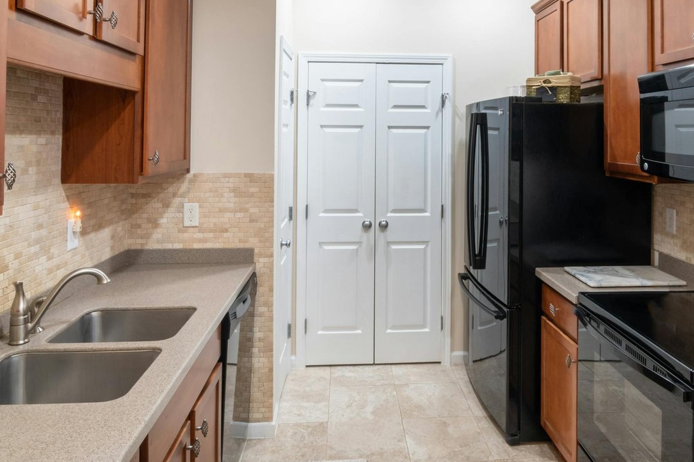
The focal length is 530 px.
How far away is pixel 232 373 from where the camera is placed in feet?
7.45

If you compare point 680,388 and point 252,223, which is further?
point 252,223

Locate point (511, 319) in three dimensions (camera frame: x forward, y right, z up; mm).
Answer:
(2559, 804, -429)

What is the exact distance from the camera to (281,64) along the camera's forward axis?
2.70 m

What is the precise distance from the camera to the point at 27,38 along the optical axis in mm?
1339

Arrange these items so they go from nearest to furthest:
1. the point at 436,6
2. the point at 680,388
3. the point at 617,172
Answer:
the point at 680,388 → the point at 617,172 → the point at 436,6

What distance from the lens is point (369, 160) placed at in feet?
11.2

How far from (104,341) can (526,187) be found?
1.87 meters

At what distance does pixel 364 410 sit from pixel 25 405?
2004 mm

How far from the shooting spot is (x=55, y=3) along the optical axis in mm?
1439

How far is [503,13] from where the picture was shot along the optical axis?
11.0 ft

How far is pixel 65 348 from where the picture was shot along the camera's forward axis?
162 centimetres

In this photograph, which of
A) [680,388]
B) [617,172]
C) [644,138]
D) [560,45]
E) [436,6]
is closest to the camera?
[680,388]

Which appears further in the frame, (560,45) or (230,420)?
(560,45)

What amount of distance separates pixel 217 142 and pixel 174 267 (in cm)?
62

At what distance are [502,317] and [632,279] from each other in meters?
0.63

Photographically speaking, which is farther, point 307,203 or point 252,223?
point 307,203

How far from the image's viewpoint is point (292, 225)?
338cm

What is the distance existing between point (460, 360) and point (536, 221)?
55.8 inches

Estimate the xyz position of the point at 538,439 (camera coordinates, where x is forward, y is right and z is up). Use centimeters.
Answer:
(263, 95, -103)

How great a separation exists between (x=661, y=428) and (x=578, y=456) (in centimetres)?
69

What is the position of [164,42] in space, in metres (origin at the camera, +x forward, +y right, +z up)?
(2.23, -0.75, 0.79)

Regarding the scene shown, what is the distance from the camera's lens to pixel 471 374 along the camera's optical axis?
10.5 ft
